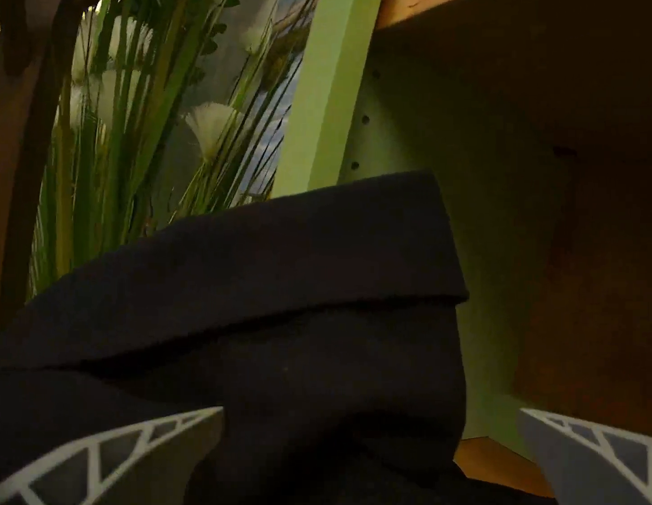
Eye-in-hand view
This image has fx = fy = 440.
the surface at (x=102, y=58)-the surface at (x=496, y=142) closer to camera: surface at (x=496, y=142)
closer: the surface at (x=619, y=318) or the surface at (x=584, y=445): surface at (x=584, y=445)
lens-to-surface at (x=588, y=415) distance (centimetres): 35
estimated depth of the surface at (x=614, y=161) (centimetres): 38
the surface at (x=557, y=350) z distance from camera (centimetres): 39
